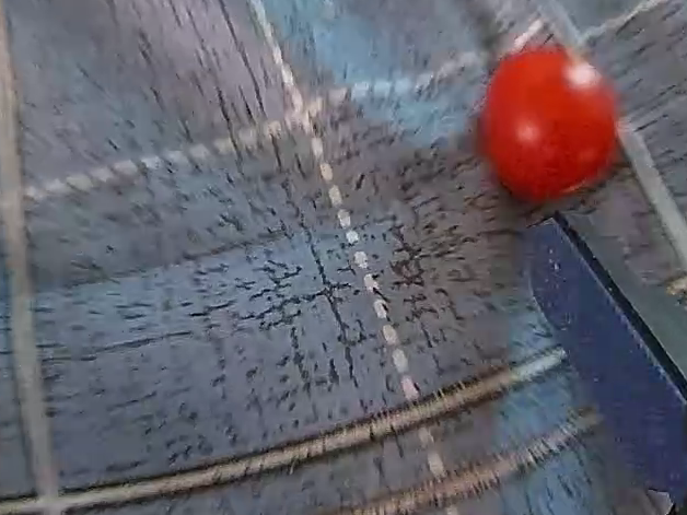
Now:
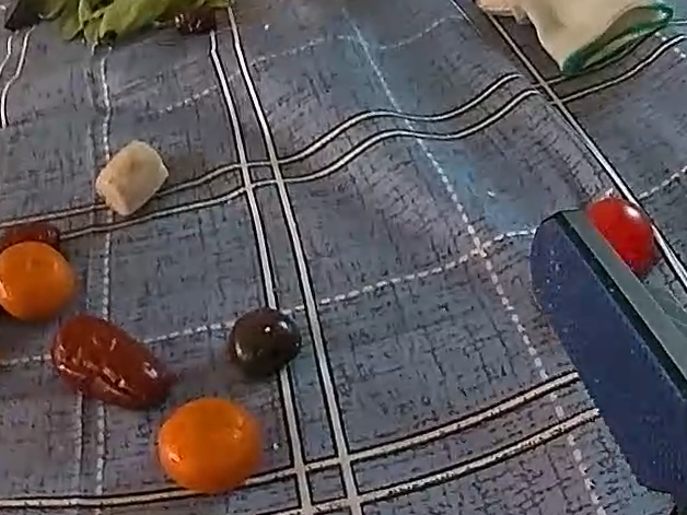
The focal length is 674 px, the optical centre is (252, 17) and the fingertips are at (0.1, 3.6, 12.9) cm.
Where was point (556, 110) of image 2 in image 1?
out of view
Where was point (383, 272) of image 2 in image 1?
[131, 145]
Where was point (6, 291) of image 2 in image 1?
out of view
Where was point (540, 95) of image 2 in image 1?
out of view
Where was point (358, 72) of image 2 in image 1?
out of view
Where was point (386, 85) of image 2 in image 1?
out of view
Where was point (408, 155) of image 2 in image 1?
out of view
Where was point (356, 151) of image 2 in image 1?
out of view
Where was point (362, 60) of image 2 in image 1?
out of view
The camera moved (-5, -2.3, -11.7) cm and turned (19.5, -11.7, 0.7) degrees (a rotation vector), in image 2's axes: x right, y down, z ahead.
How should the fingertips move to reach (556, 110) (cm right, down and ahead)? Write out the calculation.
Same point in image 1: out of view, so can't triangulate
Depth ≈ 28.8 cm
Right of the camera ≈ 14.1 cm
Down from the camera ≈ 4.3 cm
Offset = (right, down, depth) − fingertips = (14.1, 4.3, 28.8) − (0.1, 3.6, 12.9) = (14.0, 0.7, 15.9) cm
Between the fingers? no
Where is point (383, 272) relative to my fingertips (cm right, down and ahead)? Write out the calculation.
Same point in image 1: (131, 145)
Lens distortion: too large to triangulate
Depth ≈ 25.1 cm
Right of the camera ≈ 5.2 cm
Down from the camera ≈ 10.2 cm
Offset = (right, down, depth) − fingertips = (5.2, 10.2, 25.1) − (0.1, 3.6, 12.9) = (5.1, 6.6, 12.2) cm
Between the fingers? no
